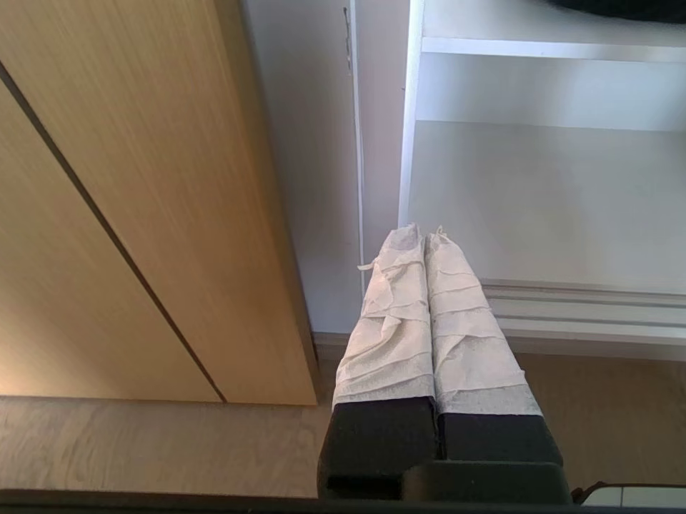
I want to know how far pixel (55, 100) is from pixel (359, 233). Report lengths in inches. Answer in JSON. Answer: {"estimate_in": 13.5}
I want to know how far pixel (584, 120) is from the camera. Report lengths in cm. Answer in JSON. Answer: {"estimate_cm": 109.4}
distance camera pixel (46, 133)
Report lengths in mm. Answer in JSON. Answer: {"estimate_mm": 355}
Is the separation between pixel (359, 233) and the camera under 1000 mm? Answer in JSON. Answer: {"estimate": true}
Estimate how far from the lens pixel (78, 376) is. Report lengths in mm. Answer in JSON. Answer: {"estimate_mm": 724}
